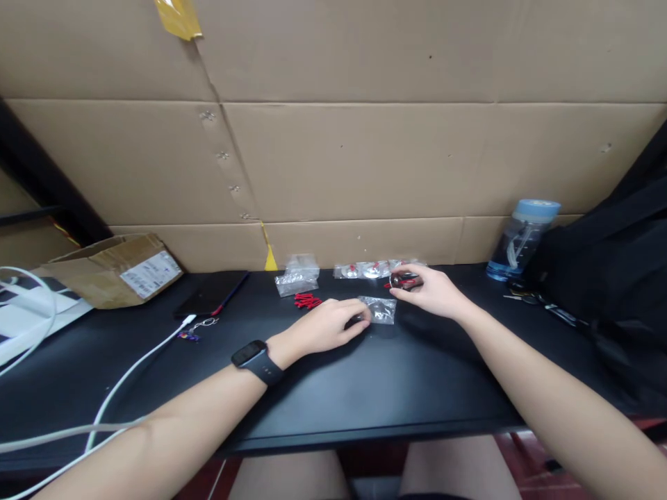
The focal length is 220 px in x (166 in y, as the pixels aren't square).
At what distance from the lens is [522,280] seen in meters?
0.44

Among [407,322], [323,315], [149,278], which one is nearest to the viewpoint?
[323,315]

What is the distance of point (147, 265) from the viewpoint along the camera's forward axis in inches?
20.59

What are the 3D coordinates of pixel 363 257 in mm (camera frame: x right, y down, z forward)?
(80, 25, 563)

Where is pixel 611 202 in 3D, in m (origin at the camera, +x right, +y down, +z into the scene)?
(0.567, -0.129, 0.357)

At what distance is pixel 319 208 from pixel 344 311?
11.53 inches

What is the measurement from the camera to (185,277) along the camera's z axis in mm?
626

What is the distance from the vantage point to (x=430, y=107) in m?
0.35

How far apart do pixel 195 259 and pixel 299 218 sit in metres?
0.30

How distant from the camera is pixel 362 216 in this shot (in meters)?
0.50

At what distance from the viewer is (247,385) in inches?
10.63

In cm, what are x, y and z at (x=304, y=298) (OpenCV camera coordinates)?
(-5.7, 13.5, 47.3)

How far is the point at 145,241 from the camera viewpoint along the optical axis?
529mm

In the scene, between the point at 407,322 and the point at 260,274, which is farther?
the point at 260,274

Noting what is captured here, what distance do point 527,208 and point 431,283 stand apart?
0.29 m

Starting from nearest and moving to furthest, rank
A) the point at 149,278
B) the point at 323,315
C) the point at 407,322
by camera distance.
the point at 323,315 < the point at 407,322 < the point at 149,278

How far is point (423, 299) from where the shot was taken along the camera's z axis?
31.6 cm

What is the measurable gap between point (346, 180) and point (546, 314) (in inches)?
21.09

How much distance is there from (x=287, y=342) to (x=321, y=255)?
29.9cm

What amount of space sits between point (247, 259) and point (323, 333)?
353 millimetres

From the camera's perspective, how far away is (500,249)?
17.87 inches
